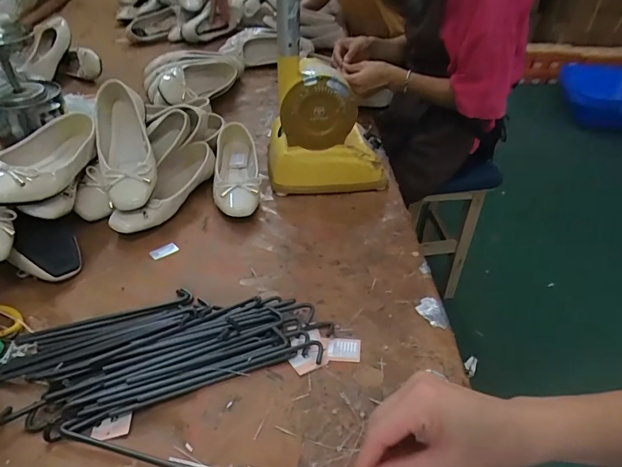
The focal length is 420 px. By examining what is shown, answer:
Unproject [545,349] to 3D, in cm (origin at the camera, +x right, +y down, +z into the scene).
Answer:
(101.2, 49.9, 179.1)

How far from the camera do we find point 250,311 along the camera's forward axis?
523 millimetres

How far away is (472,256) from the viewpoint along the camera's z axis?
1.712m

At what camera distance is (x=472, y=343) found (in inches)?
70.80

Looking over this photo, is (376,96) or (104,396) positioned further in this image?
(376,96)

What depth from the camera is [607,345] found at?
174.3cm

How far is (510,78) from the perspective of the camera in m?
0.869

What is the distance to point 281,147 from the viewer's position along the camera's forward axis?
74.0 centimetres

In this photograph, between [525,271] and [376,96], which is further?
[525,271]

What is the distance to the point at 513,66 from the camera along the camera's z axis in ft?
2.808

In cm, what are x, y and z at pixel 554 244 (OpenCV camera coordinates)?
(105.0, 4.8, 179.0)

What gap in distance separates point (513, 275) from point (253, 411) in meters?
1.606

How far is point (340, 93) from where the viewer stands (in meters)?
0.645

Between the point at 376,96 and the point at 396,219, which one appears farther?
the point at 376,96

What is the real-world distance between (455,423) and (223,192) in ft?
1.665

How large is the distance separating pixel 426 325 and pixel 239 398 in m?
0.253

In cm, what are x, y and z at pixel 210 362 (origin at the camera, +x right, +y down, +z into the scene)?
(-11.3, 14.5, 46.8)

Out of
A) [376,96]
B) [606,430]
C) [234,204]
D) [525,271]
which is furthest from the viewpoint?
[525,271]

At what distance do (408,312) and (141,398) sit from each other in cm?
34.2

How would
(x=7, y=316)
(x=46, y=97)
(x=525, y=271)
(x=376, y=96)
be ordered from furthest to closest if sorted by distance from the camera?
(x=525, y=271) > (x=376, y=96) > (x=46, y=97) > (x=7, y=316)

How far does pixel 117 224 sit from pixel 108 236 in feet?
0.120

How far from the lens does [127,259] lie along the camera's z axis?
2.031ft

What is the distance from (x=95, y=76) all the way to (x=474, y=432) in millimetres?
1195
